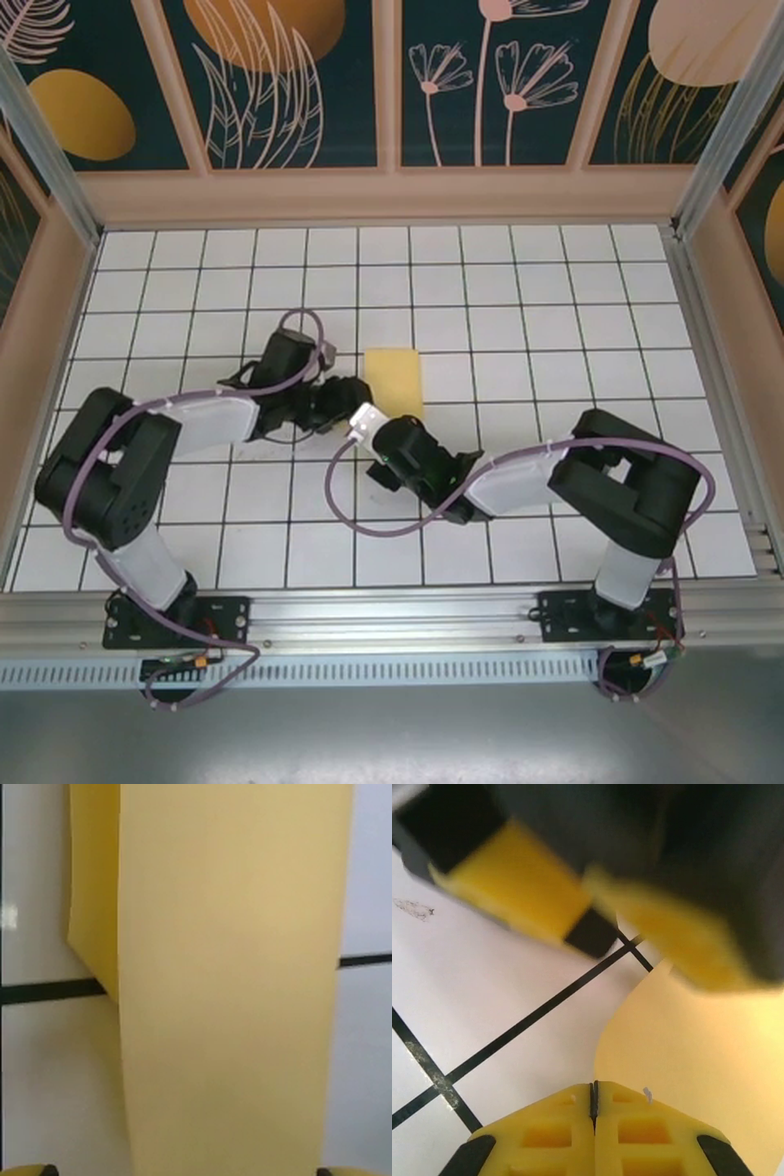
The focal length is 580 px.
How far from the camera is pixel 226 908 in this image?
146 mm

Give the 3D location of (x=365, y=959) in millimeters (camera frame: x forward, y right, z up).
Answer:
(206, 59, 7)

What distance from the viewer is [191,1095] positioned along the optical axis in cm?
14.6

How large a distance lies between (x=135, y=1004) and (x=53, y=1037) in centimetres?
2.0

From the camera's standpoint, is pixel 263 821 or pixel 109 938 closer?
pixel 109 938

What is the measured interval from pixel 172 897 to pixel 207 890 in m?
0.012

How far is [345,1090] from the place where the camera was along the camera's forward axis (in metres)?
0.209

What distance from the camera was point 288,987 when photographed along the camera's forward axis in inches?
6.65

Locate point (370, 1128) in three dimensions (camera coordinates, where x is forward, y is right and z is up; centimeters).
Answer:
(22.8, 6.8, -5.8)

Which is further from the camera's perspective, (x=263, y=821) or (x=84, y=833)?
(x=263, y=821)

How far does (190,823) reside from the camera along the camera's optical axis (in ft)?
0.438

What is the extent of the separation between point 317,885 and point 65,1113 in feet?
0.324

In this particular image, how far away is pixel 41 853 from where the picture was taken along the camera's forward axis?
0.110 metres

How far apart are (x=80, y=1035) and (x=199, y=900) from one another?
0.043m

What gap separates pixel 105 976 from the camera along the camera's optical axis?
12.3cm

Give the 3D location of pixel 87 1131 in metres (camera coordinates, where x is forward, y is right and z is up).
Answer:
(0.128, -0.024, -0.033)

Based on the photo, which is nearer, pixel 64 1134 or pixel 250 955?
pixel 64 1134

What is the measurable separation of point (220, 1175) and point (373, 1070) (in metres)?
0.091

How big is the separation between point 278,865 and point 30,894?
0.074 meters

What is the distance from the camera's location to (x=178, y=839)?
131 millimetres

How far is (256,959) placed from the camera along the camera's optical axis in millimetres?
157
